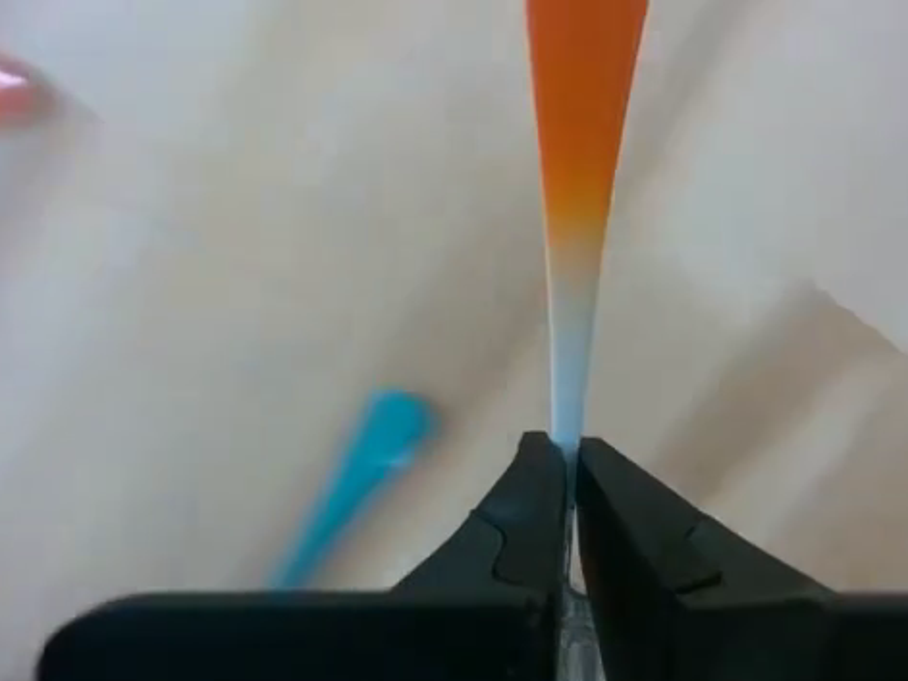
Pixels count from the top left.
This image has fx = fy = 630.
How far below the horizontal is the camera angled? 79°
